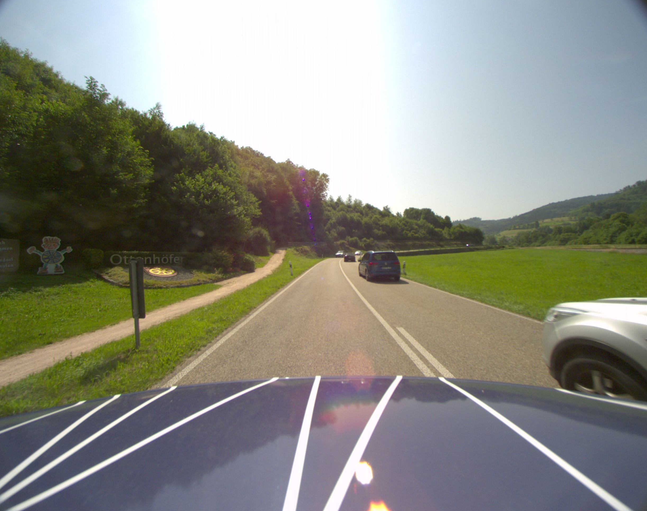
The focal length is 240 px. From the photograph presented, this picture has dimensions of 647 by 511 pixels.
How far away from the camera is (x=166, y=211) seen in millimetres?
20355

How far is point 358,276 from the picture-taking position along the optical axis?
652 inches

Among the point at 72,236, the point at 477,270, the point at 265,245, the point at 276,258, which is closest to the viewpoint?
the point at 72,236

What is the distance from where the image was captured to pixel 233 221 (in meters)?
20.5

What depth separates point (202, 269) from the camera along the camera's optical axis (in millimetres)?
15893

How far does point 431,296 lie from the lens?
8890 mm

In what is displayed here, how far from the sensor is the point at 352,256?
37.2 m

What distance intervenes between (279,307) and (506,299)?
8.73 meters

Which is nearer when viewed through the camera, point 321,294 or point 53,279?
point 321,294

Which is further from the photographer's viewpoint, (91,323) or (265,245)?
(265,245)

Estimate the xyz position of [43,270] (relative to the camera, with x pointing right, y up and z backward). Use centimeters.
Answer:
(-1276, -69, -1064)

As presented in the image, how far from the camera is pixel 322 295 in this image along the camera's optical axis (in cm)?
943

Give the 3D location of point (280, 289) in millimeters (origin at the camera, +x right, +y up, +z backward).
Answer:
(-2048, -1608, -11279)

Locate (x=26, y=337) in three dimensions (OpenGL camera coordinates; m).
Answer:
(-6.67, -1.83, -5.21)

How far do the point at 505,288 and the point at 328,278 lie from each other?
32.4 feet

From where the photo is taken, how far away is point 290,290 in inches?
434

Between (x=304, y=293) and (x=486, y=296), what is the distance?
7.21 meters

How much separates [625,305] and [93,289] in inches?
819

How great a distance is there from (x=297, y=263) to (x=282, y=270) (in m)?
5.80

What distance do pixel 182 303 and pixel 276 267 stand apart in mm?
14502

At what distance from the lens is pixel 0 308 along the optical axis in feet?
23.5

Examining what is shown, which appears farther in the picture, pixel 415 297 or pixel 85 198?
pixel 85 198

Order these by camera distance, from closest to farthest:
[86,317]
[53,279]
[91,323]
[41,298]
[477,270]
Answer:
[91,323] → [86,317] → [41,298] → [53,279] → [477,270]
